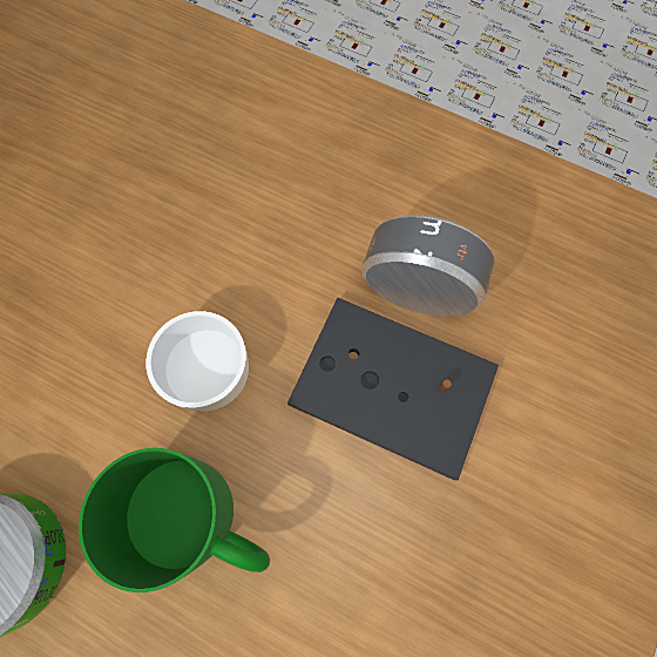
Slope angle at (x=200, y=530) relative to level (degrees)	0
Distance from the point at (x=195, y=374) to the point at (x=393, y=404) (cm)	14.2
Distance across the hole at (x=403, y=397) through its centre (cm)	0.7
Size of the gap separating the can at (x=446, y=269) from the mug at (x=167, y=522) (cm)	16.1
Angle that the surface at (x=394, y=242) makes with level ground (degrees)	38
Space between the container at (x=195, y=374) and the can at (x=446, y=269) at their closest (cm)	9.4
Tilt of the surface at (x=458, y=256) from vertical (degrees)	72
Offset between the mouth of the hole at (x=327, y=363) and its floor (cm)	0.5
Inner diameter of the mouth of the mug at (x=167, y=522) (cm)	7.0
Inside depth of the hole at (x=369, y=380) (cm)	0.5
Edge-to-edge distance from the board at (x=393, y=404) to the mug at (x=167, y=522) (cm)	6.5
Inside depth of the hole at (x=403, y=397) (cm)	0.6
